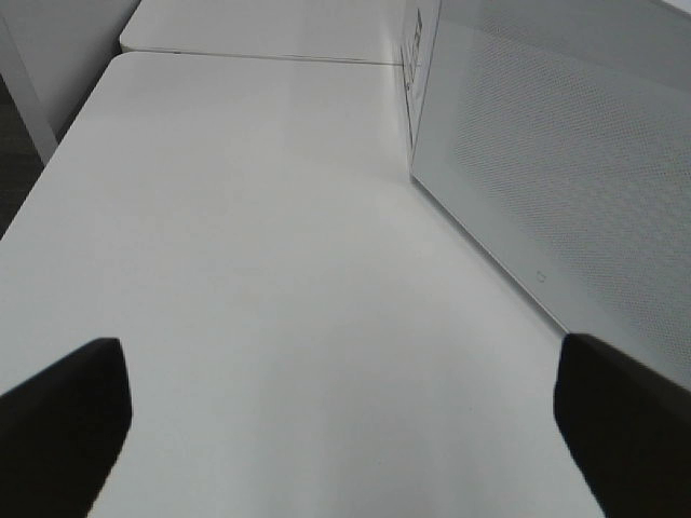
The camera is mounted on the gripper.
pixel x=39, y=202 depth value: 49.5 centimetres
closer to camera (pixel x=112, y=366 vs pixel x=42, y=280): Pixel x=112, y=366
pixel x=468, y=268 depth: 46.3 centimetres
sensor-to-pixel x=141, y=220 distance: 48.6 centimetres
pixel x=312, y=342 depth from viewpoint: 40.5 centimetres
